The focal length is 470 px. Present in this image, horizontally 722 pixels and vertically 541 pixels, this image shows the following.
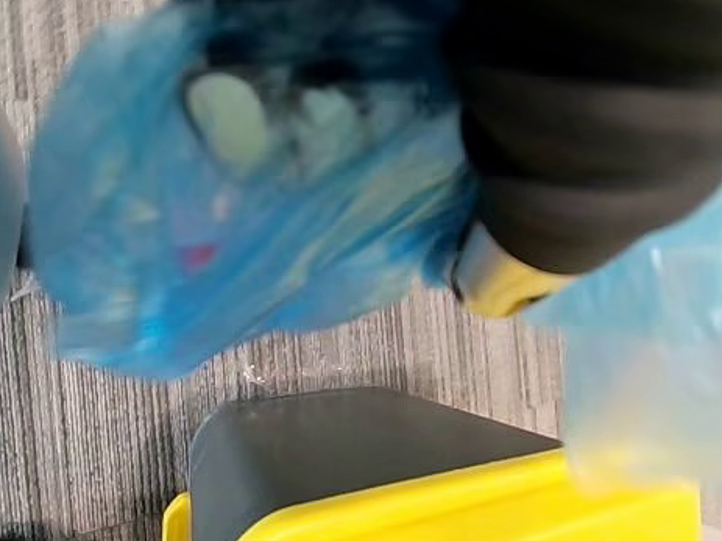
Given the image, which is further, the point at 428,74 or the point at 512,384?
the point at 512,384

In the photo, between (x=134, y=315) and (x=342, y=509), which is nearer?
(x=134, y=315)

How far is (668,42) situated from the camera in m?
0.04

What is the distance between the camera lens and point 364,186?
0.298ft

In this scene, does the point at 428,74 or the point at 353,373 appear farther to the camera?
the point at 353,373

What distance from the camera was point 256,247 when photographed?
0.11m

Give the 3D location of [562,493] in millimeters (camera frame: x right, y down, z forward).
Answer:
(106, 117, 244)

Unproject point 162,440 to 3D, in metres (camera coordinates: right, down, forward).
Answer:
(-0.217, 0.187, 0.543)

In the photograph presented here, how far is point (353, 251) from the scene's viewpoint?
109 mm

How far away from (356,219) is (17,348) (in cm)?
52.8

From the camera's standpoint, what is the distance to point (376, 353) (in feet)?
2.11

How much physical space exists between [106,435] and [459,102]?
568 millimetres

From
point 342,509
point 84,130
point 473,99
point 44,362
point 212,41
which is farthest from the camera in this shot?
point 44,362

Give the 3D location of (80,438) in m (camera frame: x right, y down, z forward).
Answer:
(-0.288, 0.173, 0.513)

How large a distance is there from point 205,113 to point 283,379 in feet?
1.75

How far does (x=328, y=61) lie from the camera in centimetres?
7.7

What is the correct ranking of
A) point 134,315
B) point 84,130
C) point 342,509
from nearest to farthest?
point 84,130, point 134,315, point 342,509

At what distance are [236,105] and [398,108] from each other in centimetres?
3.0

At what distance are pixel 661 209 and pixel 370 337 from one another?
58.7 cm

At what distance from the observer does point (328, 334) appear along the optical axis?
61.7cm

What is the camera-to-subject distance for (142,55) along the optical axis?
0.293 feet

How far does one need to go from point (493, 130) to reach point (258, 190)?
54 mm

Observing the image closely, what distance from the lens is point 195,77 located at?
0.09m
